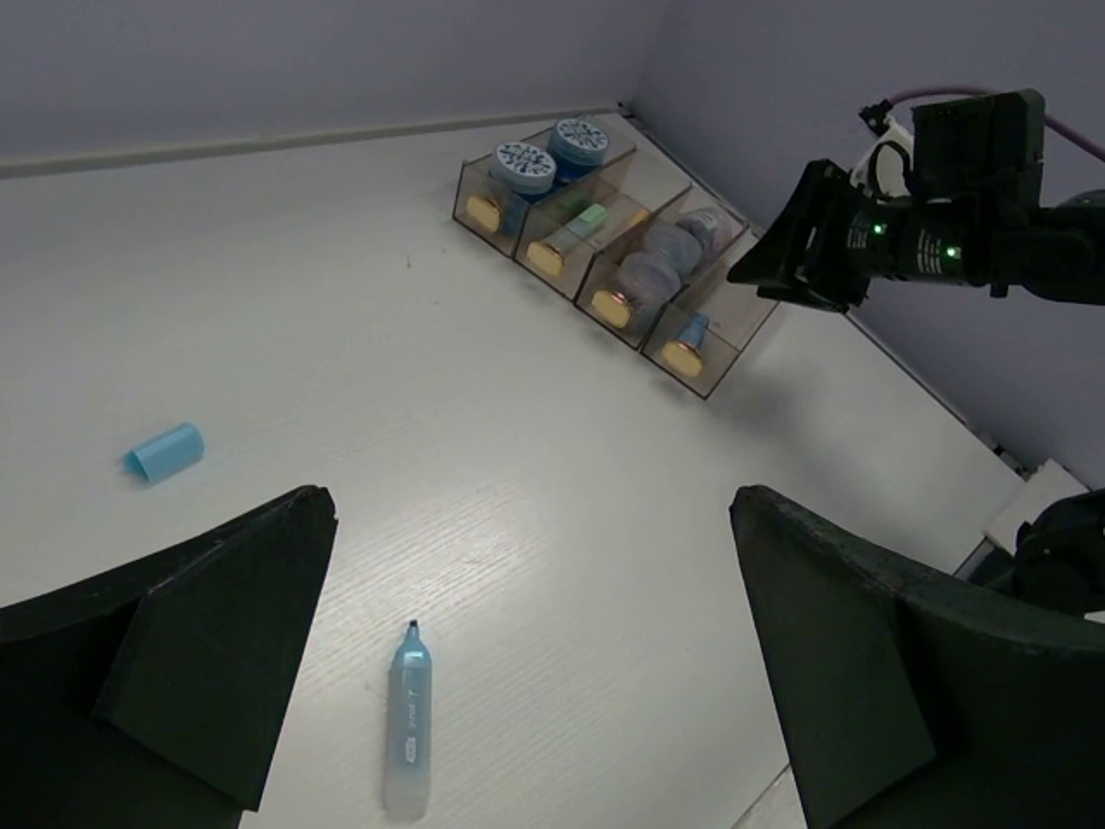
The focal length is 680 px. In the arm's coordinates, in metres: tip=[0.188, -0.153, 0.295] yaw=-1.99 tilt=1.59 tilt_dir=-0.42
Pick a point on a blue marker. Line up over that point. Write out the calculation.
Blue marker: at (408, 698)
Spot straight below the gripper: (391, 785)
Offset right in the picture ≈ 0.002 m
Offset up in the picture ≈ 0.044 m
Picture right, in the arm's axes = (cos(yaw), sin(yaw)) = (cos(-1.99), sin(-1.99)) = (-0.407, -0.913)
Picture up, in the arm's axes = (-sin(yaw), cos(yaw)) = (0.913, -0.407)
Move = offset right × picture right + offset up × picture up = 0.002 × (-0.407, -0.913) + 0.044 × (0.913, -0.407) = (0.039, -0.020) m
Goal = tip + move = (0.188, -0.153) + (0.039, -0.020) = (0.227, -0.173) m
Distance to move = √(0.039² + (-0.020)²) = 0.044 m
Lined up already (within 0.02 m)? 0.044 ≥ 0.02, so no
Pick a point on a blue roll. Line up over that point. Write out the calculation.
Blue roll: at (175, 449)
Spot straight below the gripper: (391, 785)
Offset right in the picture ≈ -0.163 m
Offset up in the picture ≈ 0.178 m
Picture right, in the arm's axes = (cos(yaw), sin(yaw)) = (cos(-1.99), sin(-1.99)) = (-0.407, -0.913)
Picture up, in the arm's axes = (-sin(yaw), cos(yaw)) = (0.913, -0.407)
Move = offset right × picture right + offset up × picture up = -0.163 × (-0.407, -0.913) + 0.178 × (0.913, -0.407) = (0.229, 0.076) m
Goal = tip + move = (0.188, -0.153) + (0.229, 0.076) = (0.417, -0.077) m
Distance to move = √(0.229² + 0.076²) = 0.241 m
Lined up already (within 0.02 m)? 0.241 ≥ 0.02, so no
